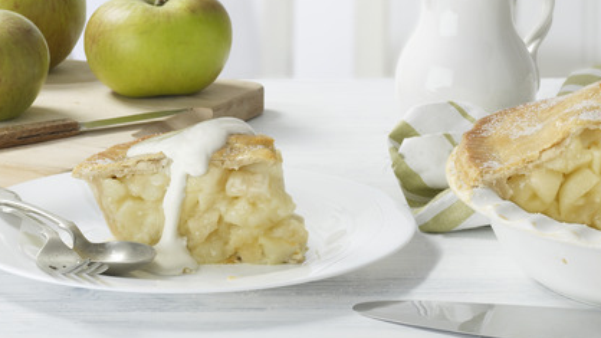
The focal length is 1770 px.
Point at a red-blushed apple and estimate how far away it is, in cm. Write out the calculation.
Position in the image: (158, 40)
Endpoints: (85, 51), (232, 32)
Apparent size = √((232 − 85)² + (51 − 32)²) = 148 px
True size ≈ 10.4 cm
Distance from the camera = focal length × true size ÷ apparent size = 1770 × 10.4 ÷ 148 = 124.4 cm
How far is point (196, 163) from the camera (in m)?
0.92
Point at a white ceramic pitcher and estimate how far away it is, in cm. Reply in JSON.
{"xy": [472, 35], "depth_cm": 112.6}
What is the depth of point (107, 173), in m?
0.93
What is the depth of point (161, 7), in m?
1.26
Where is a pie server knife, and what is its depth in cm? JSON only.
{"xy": [587, 327], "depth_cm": 84.5}
